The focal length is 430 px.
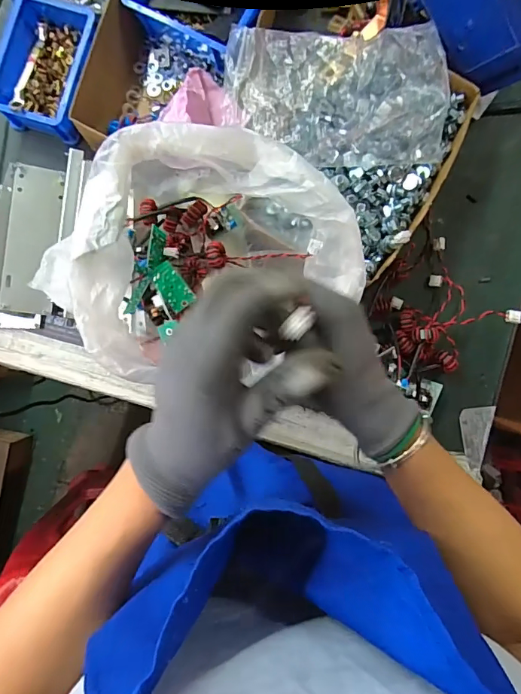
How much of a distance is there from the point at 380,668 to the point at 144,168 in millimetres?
471

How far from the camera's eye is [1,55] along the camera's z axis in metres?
0.527

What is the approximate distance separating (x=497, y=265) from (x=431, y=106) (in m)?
0.216

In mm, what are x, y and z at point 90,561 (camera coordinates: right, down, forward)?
(-105, 132, 269)

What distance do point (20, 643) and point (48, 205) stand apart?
1.575 feet

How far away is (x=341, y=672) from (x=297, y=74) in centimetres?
50.2

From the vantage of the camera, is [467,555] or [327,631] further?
[467,555]

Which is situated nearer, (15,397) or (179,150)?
(179,150)

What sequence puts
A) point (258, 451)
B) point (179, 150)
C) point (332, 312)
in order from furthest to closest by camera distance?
point (258, 451) → point (179, 150) → point (332, 312)

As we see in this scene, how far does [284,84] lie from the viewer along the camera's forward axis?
463 mm

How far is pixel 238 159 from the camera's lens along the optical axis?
0.410 meters

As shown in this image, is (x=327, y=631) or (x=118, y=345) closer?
(x=327, y=631)

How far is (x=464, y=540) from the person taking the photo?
0.999 ft

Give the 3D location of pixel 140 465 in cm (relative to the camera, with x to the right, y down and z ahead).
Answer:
(-7.3, 7.2, 26.3)

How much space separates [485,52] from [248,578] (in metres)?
0.581

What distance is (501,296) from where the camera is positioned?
1.768 feet

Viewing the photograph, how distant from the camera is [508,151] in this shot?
0.557 metres

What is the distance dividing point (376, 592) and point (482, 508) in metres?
0.141

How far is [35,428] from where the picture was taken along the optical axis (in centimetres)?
129.1

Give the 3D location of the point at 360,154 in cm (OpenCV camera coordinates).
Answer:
(11.2, -21.6, 48.7)

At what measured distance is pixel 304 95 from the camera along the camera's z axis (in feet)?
1.494

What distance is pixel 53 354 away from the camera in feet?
1.824

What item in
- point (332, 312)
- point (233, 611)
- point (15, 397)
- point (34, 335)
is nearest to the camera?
point (233, 611)
